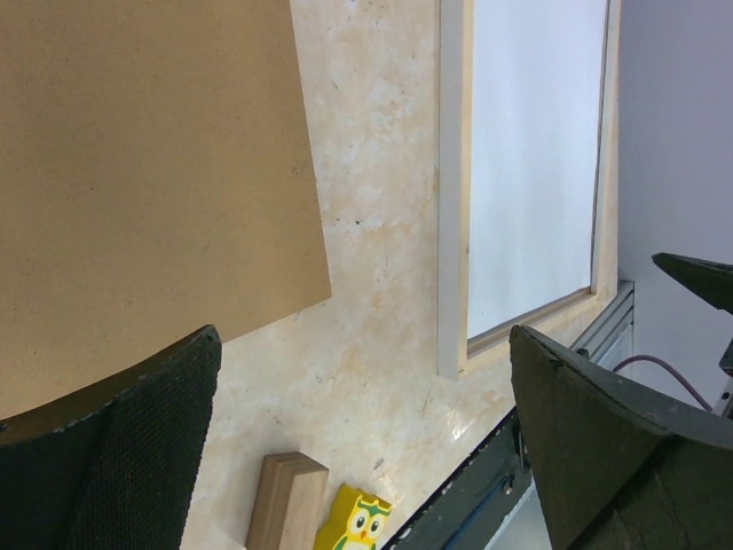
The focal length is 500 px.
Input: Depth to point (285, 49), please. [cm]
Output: 27.9 cm
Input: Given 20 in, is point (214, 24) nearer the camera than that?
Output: Yep
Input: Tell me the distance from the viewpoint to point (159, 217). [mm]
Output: 239 mm
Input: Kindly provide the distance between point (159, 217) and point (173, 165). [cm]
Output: 2.6 cm
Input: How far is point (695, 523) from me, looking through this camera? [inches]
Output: 2.6 in
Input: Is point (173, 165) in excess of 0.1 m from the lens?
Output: Yep
